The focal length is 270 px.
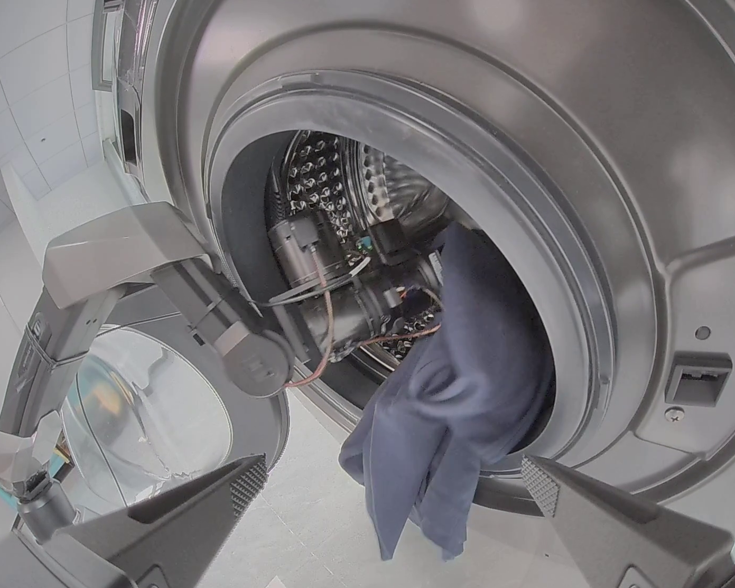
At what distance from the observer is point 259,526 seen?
56.7cm

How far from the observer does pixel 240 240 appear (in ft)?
0.81

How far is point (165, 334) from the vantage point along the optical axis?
299 millimetres

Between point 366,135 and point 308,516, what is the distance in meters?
0.77

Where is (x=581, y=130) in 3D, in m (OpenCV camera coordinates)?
(0.056, -0.046, 0.055)

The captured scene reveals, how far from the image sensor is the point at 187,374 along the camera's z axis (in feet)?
1.04

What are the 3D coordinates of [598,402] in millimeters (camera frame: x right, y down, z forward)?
(106, 48, 94)

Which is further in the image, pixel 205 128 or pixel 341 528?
pixel 341 528

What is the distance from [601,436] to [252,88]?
256 millimetres

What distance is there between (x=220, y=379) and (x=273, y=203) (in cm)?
23.5

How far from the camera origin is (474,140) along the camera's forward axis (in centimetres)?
7.6

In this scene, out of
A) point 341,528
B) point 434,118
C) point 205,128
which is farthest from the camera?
point 341,528

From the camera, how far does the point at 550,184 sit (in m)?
0.07

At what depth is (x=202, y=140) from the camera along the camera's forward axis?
0.591 feet

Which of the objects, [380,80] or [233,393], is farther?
[233,393]

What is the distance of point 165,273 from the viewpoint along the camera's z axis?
0.627ft

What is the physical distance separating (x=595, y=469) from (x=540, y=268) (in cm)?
15.2

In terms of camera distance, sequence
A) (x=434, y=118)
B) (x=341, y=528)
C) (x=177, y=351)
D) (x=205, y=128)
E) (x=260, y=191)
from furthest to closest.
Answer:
(x=341, y=528), (x=177, y=351), (x=260, y=191), (x=205, y=128), (x=434, y=118)

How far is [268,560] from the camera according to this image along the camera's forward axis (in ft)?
1.52

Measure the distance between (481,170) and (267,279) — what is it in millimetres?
262

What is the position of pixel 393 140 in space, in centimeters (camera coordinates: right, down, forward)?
(0.8, -5.4, 9.0)

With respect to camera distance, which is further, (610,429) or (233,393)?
(233,393)

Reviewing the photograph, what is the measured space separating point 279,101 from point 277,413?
37.0cm
